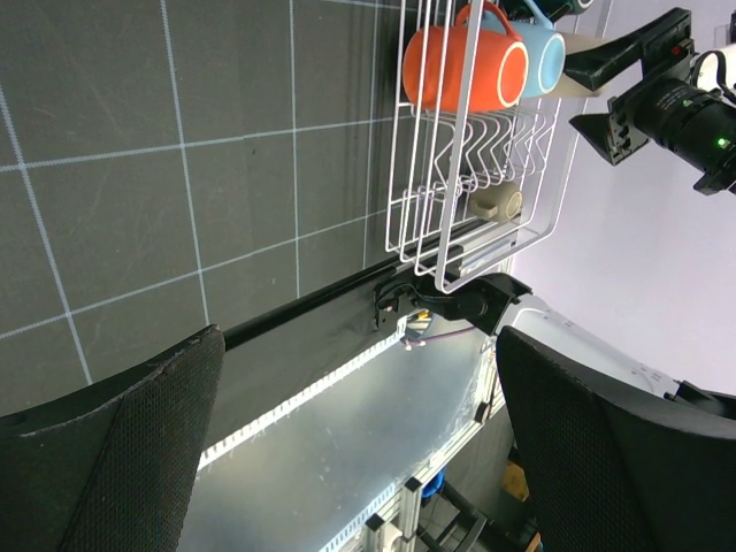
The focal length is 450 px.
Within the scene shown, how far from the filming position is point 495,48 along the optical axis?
0.403 meters

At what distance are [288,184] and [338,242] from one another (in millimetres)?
104

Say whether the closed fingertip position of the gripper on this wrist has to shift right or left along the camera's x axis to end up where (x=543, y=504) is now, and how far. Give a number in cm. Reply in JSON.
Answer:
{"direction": "right", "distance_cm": 4.6}

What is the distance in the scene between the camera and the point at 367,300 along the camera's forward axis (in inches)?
23.25

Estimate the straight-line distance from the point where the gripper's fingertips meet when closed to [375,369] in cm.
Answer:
52.8

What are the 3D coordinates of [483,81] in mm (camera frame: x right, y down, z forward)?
(105, -181, 412)

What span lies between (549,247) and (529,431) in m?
0.781

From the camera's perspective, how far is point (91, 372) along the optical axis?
35.5cm

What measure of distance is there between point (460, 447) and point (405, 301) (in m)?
0.586

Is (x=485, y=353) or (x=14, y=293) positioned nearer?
(x=14, y=293)

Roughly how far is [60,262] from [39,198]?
0.153ft

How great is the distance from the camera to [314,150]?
442 mm

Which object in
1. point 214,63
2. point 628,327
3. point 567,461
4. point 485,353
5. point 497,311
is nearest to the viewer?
point 567,461

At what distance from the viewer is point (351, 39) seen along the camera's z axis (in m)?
0.428

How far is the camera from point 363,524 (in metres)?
0.822

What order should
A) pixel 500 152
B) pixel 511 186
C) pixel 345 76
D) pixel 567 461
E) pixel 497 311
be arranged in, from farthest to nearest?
pixel 500 152 > pixel 511 186 > pixel 497 311 > pixel 345 76 > pixel 567 461

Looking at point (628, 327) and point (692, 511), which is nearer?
point (692, 511)

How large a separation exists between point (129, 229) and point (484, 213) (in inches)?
18.04

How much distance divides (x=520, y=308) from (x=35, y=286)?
18.78 inches

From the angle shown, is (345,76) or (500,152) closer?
(345,76)

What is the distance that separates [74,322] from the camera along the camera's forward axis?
0.333 metres

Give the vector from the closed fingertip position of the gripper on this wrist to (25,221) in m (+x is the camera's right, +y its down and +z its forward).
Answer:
(-0.219, -0.055, 0.139)

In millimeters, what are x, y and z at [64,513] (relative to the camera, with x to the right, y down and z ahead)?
(-48, 37, 70)

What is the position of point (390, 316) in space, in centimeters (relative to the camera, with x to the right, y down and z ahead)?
(3.0, 5.3, 63.2)

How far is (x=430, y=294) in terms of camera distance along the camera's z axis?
627 millimetres

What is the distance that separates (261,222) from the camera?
1.400 feet

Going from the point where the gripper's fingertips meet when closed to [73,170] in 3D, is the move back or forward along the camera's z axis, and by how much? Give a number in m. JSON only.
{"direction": "forward", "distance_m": 0.149}
